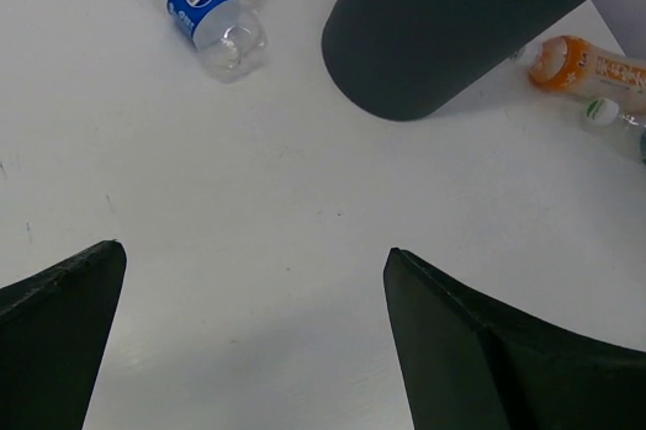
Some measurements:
If you covered the left half of this photo with your hand, would most of the bin at [444, 14] still be visible? Return JSON.
Answer:
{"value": "yes"}
Quick one, camera's view: which side of the blue-label bottle at [204, 8] is closer to the gripper, right or left? Return JSON.
Answer:
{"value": "right"}
